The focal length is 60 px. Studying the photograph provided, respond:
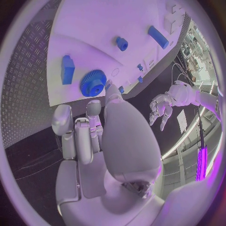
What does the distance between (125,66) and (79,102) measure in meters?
0.152

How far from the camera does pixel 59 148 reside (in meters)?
0.467

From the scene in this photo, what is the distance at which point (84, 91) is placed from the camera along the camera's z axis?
122 millimetres

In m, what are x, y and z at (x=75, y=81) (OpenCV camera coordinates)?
(-0.065, -0.047, 0.101)

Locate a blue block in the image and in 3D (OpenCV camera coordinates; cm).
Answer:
[67, 69], at (-4.6, -3.7, 5.2)

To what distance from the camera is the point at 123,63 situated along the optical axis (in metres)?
0.122

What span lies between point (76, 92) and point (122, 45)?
4.59 inches

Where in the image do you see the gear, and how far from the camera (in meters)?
[92,83], 0.113 meters

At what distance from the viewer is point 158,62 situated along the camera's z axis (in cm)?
23.1

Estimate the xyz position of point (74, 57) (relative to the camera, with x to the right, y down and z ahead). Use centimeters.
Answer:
(-5.1, -6.2, 6.6)

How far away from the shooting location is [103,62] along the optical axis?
0.348 feet

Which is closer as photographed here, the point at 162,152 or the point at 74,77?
the point at 74,77

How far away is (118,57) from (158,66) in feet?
1.298

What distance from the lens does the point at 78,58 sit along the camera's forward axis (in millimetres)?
71

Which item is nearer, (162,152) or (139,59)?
(139,59)

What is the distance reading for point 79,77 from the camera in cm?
10.1

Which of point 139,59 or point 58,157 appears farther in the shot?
point 58,157

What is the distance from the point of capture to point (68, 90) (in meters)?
0.108
